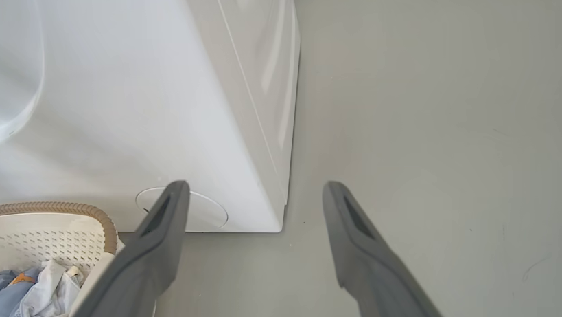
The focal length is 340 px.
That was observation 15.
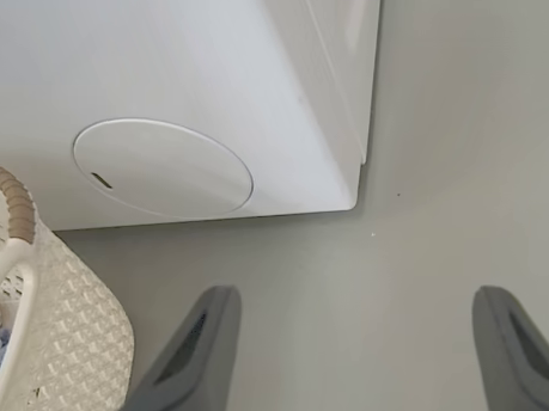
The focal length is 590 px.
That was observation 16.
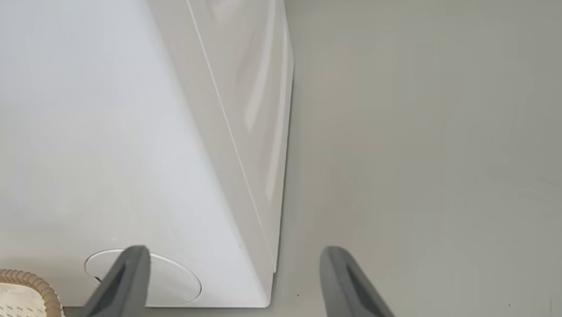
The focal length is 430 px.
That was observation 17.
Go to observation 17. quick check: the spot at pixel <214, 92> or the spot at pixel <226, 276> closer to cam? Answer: The spot at pixel <214, 92> sits closer.
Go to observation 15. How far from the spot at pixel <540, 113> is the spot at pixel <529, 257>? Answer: Close to 20.0 cm.
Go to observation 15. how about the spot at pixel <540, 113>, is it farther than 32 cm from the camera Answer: Yes.
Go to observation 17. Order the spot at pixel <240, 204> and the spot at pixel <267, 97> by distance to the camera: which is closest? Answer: It's the spot at pixel <240, 204>.
